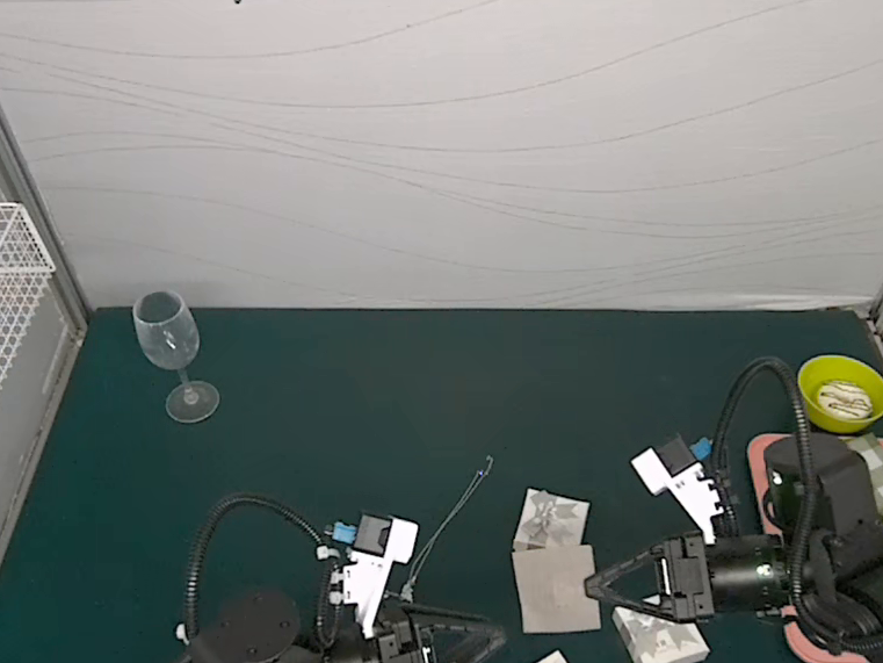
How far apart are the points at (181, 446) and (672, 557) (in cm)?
68.1
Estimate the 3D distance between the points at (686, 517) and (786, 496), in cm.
8.3
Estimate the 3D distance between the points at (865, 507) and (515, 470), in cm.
52.5
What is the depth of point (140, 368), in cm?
103.7
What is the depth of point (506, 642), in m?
0.661
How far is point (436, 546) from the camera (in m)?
1.000
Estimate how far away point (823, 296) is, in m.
1.278
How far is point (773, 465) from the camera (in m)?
0.610
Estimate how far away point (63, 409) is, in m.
1.140
